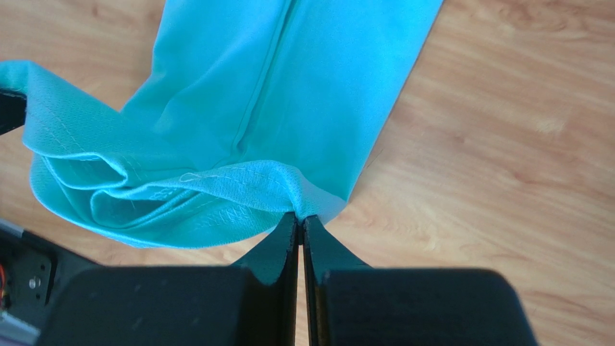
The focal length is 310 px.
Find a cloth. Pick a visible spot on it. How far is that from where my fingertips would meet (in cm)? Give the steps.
Where the fingertips would meet: pixel (302, 207), depth ≈ 14.9 cm
Cloth: pixel (233, 145), depth ≈ 27.5 cm
Forward = object depth - fingertip depth = 27.5 - 14.9 = 12.6 cm
Right of the fingertips ≈ -6.1 cm
Down from the fingertips ≈ -4.0 cm
Distance = √(forward² + right² + down²) = √(12.6² + (-6.1)² + (-4.0)²) = 14.6 cm
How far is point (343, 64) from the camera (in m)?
0.25
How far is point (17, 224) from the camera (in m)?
0.36
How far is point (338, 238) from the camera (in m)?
0.29
